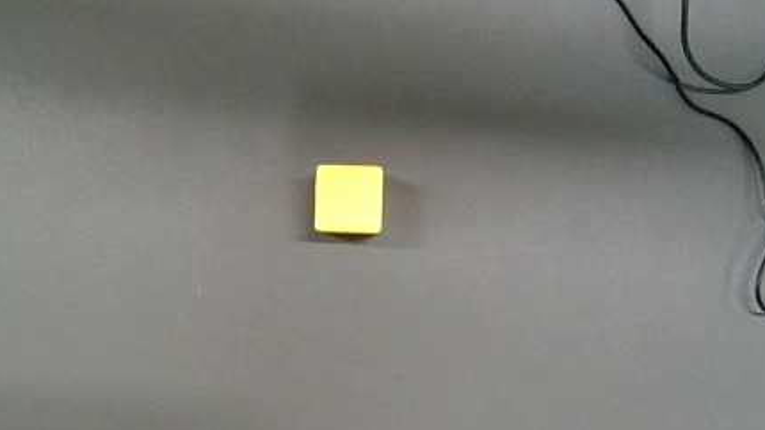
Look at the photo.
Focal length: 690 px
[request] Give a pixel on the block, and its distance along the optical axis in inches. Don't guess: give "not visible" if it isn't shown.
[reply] <351, 199>, 21 inches
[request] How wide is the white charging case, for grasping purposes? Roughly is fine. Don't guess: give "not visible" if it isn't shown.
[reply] not visible
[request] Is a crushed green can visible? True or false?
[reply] False
